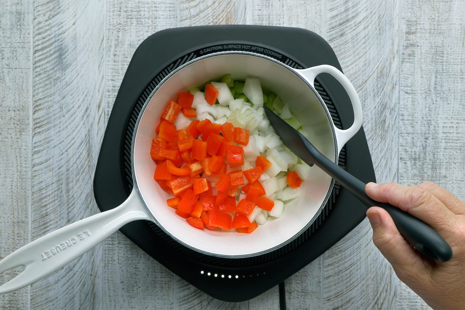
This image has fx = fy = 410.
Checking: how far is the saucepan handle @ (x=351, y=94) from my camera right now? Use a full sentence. The saucepan handle @ (x=351, y=94) has a depth from the camera of 0.397 m.
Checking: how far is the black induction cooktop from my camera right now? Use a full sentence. The depth of the black induction cooktop is 0.464 m.
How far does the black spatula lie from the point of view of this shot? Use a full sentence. Measured from the camera, the black spatula is 0.360 m away.
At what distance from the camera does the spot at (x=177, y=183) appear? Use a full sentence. The distance between the camera and the spot at (x=177, y=183) comes out to 0.433 m.
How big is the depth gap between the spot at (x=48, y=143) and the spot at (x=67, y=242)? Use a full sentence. The difference in camera distance, the spot at (x=48, y=143) minus the spot at (x=67, y=242), is 0.145 m.
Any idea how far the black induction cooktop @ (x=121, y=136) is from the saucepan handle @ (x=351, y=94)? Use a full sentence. The distance from the black induction cooktop @ (x=121, y=136) to the saucepan handle @ (x=351, y=94) is 0.256 m.
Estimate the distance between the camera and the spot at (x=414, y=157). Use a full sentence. The z-distance from the camera to the spot at (x=414, y=157) is 0.516 m.
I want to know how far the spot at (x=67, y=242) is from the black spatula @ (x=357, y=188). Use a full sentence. From the spot at (x=67, y=242) to the black spatula @ (x=357, y=188) it is 0.263 m.
